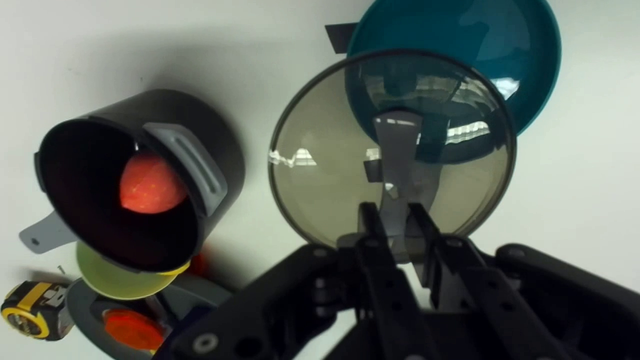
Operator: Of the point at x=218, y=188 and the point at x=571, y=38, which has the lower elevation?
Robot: the point at x=571, y=38
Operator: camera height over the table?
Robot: roughly 23.8 centimetres
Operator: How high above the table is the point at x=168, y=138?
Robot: roughly 7.6 centimetres
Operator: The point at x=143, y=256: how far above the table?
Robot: roughly 7.5 centimetres
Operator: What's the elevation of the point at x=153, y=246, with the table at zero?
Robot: roughly 6.5 centimetres
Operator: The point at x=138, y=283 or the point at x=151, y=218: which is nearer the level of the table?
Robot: the point at x=151, y=218
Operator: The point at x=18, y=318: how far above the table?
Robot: roughly 4.8 centimetres
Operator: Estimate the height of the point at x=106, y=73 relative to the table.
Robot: roughly 0.0 centimetres
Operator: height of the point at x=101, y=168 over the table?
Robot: roughly 4.6 centimetres
